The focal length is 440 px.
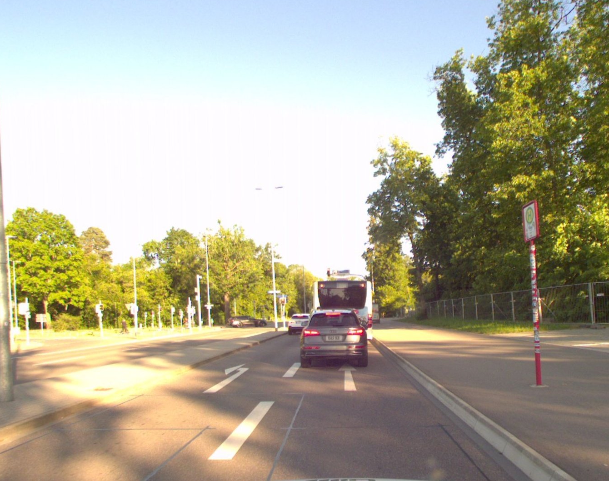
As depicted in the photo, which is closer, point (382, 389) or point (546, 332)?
point (382, 389)

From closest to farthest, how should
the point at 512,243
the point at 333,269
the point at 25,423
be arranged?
1. the point at 25,423
2. the point at 512,243
3. the point at 333,269

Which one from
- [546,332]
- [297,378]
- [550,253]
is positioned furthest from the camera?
[550,253]

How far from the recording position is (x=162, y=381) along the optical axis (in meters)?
9.99

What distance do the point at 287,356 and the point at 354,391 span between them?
7.33 m

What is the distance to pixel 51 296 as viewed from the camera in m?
74.9

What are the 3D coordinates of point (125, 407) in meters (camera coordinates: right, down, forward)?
(-2.96, 2.75, 7.22)

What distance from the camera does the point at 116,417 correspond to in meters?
6.44

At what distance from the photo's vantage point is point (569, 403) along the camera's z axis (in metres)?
5.44

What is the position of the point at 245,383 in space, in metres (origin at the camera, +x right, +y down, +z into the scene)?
(-1.25, 3.08, 9.33)

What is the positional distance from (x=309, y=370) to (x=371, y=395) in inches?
145

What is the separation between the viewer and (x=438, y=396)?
7.25 m

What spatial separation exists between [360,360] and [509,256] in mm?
16739

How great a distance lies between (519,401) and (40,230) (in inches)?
3351

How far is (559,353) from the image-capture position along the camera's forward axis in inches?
417

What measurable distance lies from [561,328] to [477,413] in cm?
1677

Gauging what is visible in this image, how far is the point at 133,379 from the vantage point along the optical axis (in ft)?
31.4

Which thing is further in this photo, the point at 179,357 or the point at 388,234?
the point at 388,234

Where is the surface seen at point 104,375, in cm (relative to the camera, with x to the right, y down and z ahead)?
(-465, 315, 1034)

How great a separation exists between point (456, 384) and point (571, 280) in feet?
59.9

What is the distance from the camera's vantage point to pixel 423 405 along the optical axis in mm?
6689

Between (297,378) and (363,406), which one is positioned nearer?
(363,406)

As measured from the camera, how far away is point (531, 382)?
22.9 feet
